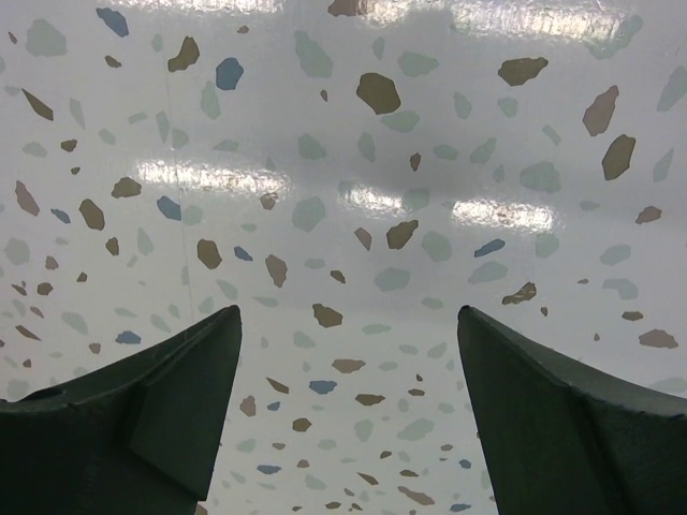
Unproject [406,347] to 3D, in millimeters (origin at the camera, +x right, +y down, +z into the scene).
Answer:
(33, 50, 255)

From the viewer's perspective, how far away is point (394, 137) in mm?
200

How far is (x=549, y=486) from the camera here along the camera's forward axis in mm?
80

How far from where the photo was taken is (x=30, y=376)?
0.315m

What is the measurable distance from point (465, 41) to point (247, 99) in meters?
0.102

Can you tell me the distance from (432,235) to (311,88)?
0.093m

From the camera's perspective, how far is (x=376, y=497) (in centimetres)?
32.5

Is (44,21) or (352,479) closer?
(44,21)

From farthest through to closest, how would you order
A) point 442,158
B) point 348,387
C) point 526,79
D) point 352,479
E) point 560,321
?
point 352,479 > point 348,387 > point 560,321 > point 442,158 > point 526,79

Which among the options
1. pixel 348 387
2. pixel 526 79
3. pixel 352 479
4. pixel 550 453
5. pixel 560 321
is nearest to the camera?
pixel 550 453

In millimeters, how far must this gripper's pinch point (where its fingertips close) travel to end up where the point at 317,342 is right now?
119

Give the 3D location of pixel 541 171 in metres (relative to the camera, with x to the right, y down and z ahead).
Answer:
(0.089, -0.044, 0.198)

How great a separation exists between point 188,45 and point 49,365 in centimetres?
25.5

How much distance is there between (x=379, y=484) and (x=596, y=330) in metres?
0.193

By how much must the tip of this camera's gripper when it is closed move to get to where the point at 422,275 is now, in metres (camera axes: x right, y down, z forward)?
(0.040, -0.012, 0.082)

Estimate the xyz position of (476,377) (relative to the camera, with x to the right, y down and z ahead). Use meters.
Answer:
(0.037, 0.034, 0.126)

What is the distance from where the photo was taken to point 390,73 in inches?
7.37

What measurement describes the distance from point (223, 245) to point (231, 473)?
20.5 centimetres

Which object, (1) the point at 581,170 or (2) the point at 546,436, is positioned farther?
(1) the point at 581,170

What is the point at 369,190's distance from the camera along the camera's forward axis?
214mm

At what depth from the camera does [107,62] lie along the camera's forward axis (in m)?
0.201

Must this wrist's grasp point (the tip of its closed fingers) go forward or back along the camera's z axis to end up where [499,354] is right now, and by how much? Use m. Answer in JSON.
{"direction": "back", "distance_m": 0.044}

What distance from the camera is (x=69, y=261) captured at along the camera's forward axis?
260mm

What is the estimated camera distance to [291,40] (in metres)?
0.186

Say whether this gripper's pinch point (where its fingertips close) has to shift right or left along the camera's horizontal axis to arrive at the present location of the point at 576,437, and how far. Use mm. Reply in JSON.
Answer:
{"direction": "right", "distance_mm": 39}

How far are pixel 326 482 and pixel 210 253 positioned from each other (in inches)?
7.97
